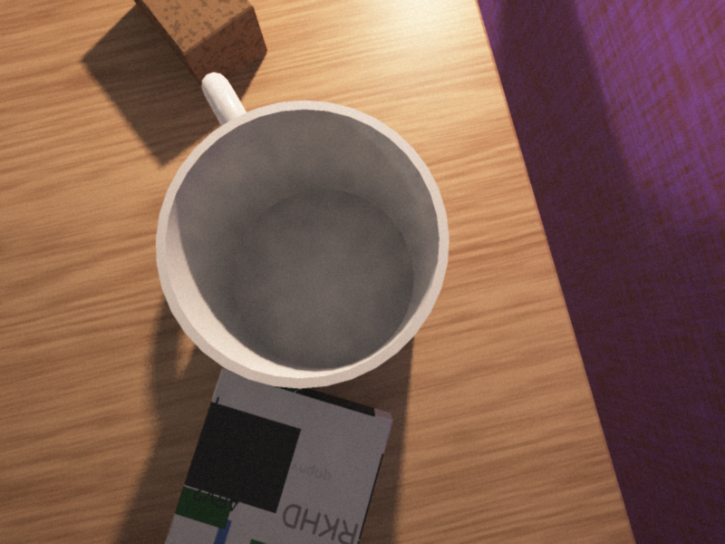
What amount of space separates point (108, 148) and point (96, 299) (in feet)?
0.25

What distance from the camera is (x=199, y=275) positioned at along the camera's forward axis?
197 mm

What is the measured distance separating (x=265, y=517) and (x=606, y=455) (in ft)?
0.50

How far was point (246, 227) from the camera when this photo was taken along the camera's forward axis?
24.8 cm

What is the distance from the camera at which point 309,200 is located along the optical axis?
0.835 ft

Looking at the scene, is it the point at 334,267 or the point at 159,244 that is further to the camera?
the point at 334,267

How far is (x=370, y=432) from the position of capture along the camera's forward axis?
0.21m

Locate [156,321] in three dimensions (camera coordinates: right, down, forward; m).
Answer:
(-0.097, 0.023, 0.250)

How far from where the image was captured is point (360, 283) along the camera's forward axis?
9.78 inches

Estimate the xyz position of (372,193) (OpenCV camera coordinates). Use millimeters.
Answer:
(4, -35, 239)

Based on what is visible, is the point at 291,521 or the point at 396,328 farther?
the point at 396,328

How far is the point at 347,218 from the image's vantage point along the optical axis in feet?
0.83

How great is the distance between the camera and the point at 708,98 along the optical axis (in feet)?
0.72

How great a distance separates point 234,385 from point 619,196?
0.772 ft

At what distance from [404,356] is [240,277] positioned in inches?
3.36

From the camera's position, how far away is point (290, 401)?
21.7 cm

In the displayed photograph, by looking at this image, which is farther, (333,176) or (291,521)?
(333,176)
